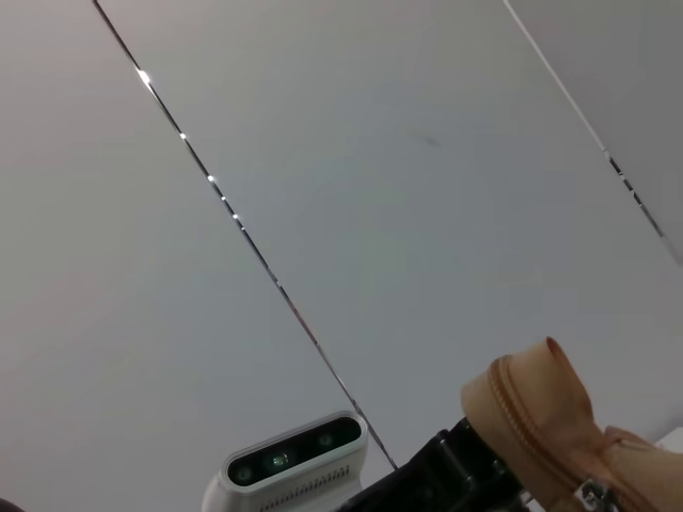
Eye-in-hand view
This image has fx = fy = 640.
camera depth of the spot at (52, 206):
27.9 inches
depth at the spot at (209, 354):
28.2 inches
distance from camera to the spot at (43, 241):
27.8 inches
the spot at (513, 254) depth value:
29.8 inches
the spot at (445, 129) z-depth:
29.7 inches
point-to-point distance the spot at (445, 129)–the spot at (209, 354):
14.7 inches
